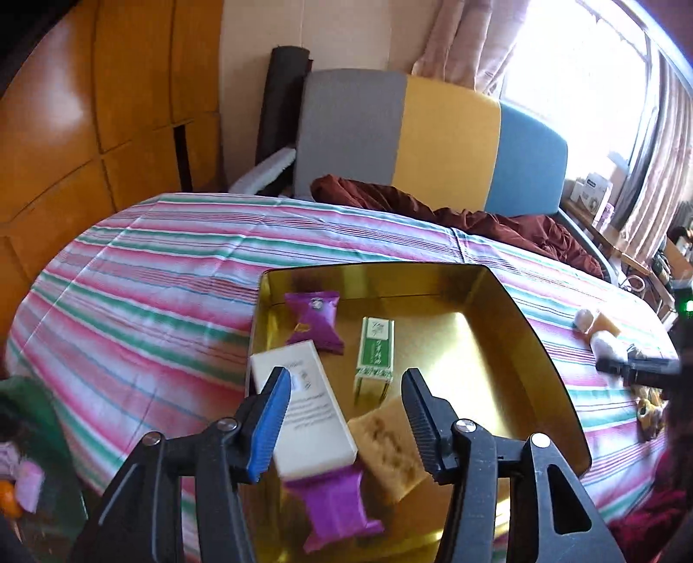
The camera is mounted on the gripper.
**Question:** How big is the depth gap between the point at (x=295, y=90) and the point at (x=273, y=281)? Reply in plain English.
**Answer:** Along the viewing axis, the point at (x=295, y=90) lies beyond the point at (x=273, y=281) by 52.3cm.

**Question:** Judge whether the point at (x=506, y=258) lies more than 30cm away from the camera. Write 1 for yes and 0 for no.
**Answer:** 1

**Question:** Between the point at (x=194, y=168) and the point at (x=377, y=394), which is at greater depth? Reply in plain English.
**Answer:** Comparing the point at (x=194, y=168) with the point at (x=377, y=394), the object at greater depth is the point at (x=194, y=168).

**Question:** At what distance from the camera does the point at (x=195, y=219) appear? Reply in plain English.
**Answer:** The photo places the point at (x=195, y=219) at a depth of 44.9cm.

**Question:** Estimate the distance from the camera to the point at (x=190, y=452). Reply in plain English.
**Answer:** The distance between the lens and the point at (x=190, y=452) is 6.3cm.

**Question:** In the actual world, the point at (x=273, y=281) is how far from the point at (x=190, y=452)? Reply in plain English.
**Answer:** The distance separating the point at (x=273, y=281) and the point at (x=190, y=452) is roughly 22.9cm.

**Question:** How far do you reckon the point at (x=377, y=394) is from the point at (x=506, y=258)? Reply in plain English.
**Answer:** The segment joining the point at (x=377, y=394) and the point at (x=506, y=258) has a length of 37.9cm.

